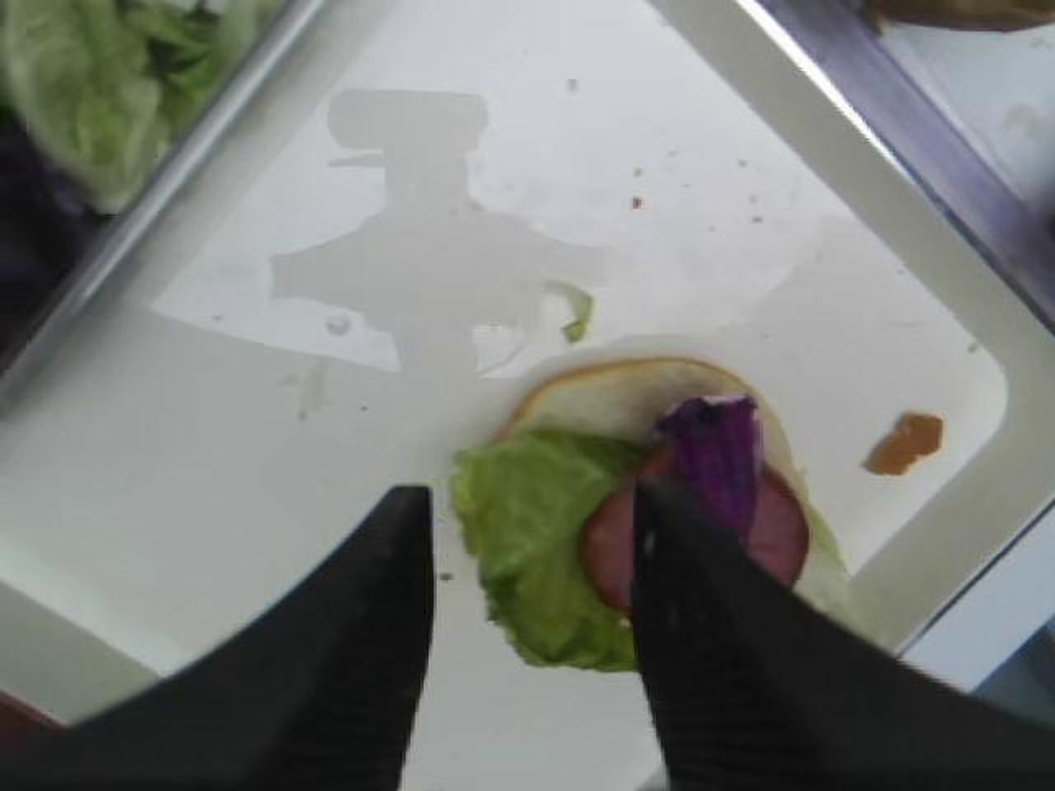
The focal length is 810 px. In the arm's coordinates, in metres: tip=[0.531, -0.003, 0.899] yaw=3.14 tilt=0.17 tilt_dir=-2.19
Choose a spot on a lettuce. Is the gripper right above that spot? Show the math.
Lettuce: pixel (525, 490)
Going straight down, the gripper lands at: (491, 368)
Gap right in the image ≈ 0.006 m
Gap up in the image ≈ -0.023 m
Image right, in the arm's axes = (cos(yaw), sin(yaw)) = (cos(3.14), sin(3.14)) = (-1.000, 0.002)
Image up, in the arm's axes = (-sin(yaw), cos(yaw)) = (-0.002, -1.000)
Move = gap right * image right + gap up * image up = 0.006 * (-1.000, 0.002) + (-0.023) * (-0.002, -1.000) = (-0.006, 0.023) m
New position = tip + move = (0.531, -0.003) + (-0.006, 0.023) = (0.525, 0.020) m
Length of the move = sqrt((-0.006)^2 + 0.023^2) = 0.024 m
Lined up (within 0.02 m)? 0.024 >= 0.02, so no
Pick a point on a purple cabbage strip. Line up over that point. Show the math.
Purple cabbage strip: pixel (716, 432)
Going straight down, the gripper lands at: (491, 368)
Gap right in the image ≈ 0.052 m
Gap up in the image ≈ -0.008 m
Image right, in the arm's axes = (cos(yaw), sin(yaw)) = (cos(3.14), sin(3.14)) = (-1.000, 0.002)
Image up, in the arm's axes = (-sin(yaw), cos(yaw)) = (-0.002, -1.000)
Move = gap right * image right + gap up * image up = 0.052 * (-1.000, 0.002) + (-0.008) * (-0.002, -1.000) = (-0.052, 0.008) m
New position = tip + move = (0.531, -0.003) + (-0.052, 0.008) = (0.479, 0.005) m
Length of the move = sqrt((-0.052)^2 + 0.008^2) = 0.053 m
Already lined up (within 0.02 m)? 0.053 >= 0.02, so no
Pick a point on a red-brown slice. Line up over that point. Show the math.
Red-brown slice: pixel (778, 536)
Going straight down, the gripper lands at: (491, 368)
Gap right in the image ≈ 0.075 m
Gap up in the image ≈ -0.043 m
Image right, in the arm's axes = (cos(yaw), sin(yaw)) = (cos(3.14), sin(3.14)) = (-1.000, 0.002)
Image up, in the arm's axes = (-sin(yaw), cos(yaw)) = (-0.002, -1.000)
Move = gap right * image right + gap up * image up = 0.075 * (-1.000, 0.002) + (-0.043) * (-0.002, -1.000) = (-0.075, 0.043) m
New position = tip + move = (0.531, -0.003) + (-0.075, 0.043) = (0.456, 0.040) m
Length of the move = sqrt((-0.075)^2 + 0.043^2) = 0.086 m
Already lined up (within 0.02 m)? 0.086 >= 0.02, so no
